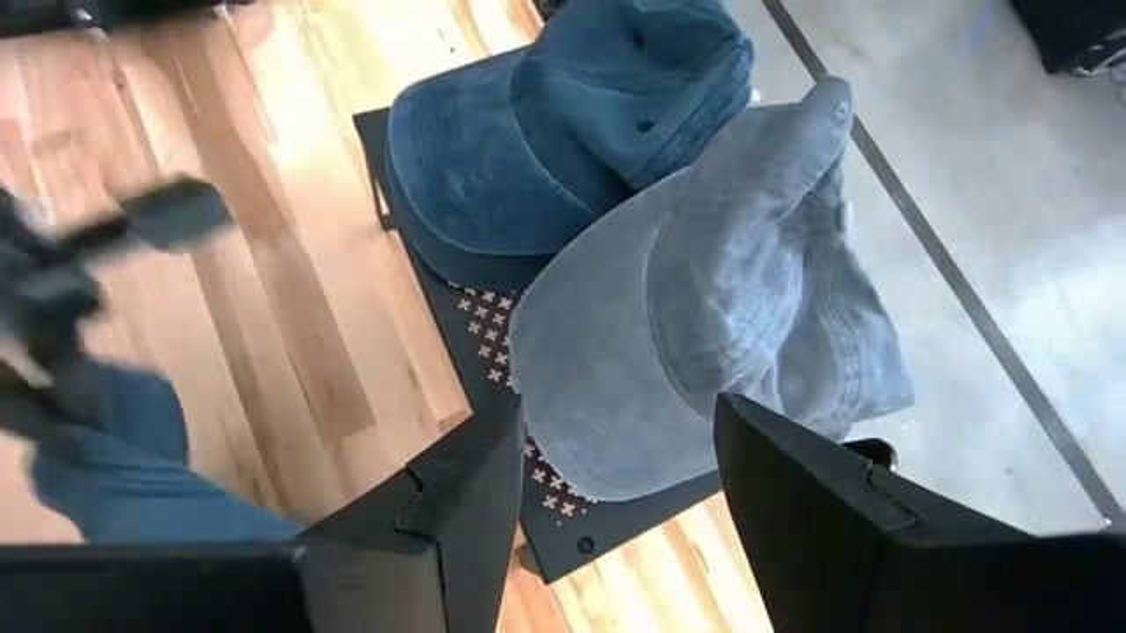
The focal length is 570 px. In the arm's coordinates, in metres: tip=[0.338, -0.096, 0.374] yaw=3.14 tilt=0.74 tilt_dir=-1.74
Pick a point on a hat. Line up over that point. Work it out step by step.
Hat: at (706, 299)
Spot straight below the gripper: (515, 510)
Gap right in the image ≈ 0.066 m
Gap up in the image ≈ 0.078 m
Image right, in the arm's axes = (cos(yaw), sin(yaw)) = (cos(3.14), sin(3.14)) = (-1.000, 0.002)
Image up, in the arm's axes = (-sin(yaw), cos(yaw)) = (-0.002, -1.000)
Move = gap right · image right + gap up · image up = 0.066 · (-1.000, 0.002) + 0.078 · (-0.002, -1.000) = (-0.066, -0.078) m
New position = tip + move = (0.338, -0.096) + (-0.066, -0.078) = (0.272, -0.174) m
Distance to move = √((-0.066)² + (-0.078)²) = 0.102 m
Lined up already (within 0.02 m)? 0.102 ≥ 0.02, so no
